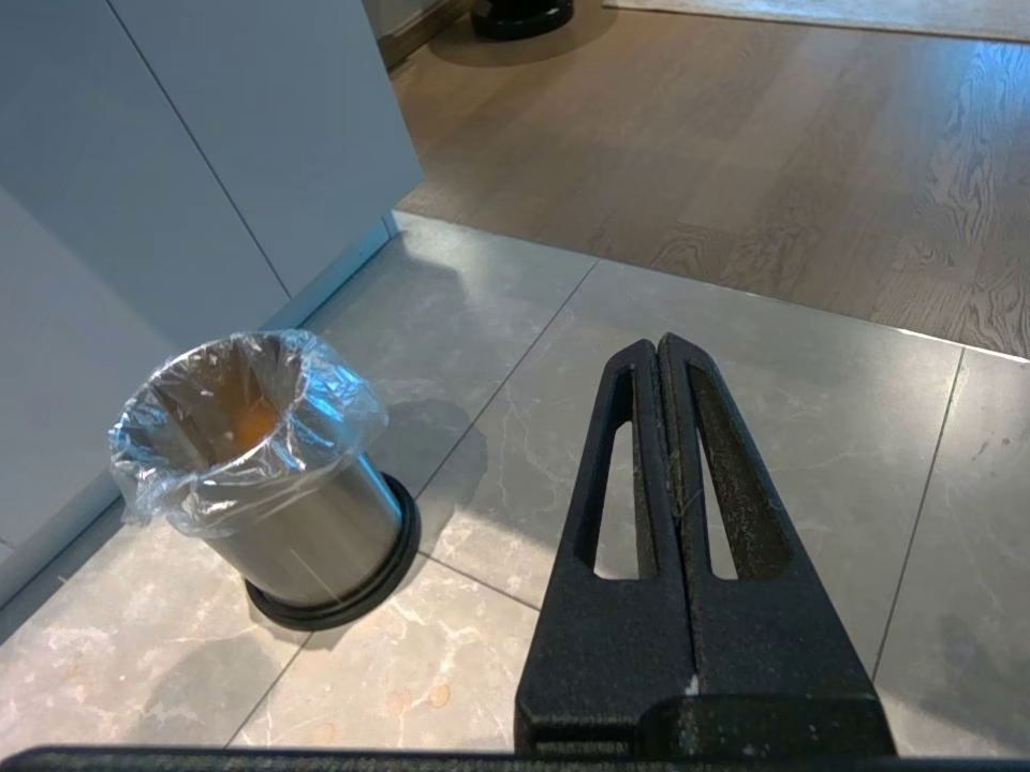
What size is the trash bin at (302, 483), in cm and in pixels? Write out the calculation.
True size ≈ 35.0 cm
Edges: (149, 377), (412, 559)
Size in the image = √((412 − 149)² + (559 − 377)²) = 320 px
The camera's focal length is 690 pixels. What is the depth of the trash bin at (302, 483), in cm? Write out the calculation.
Depth = focal length × true size / size in the image = 690 × 35.0 / 320 = 75.5 cm
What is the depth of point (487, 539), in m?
0.865
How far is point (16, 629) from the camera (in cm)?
86.6
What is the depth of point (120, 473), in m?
0.620
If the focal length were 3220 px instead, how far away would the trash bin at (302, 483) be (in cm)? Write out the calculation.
Depth = focal length × true size / size in the image = 3220 × 35.0 / 320 = 352.2 cm
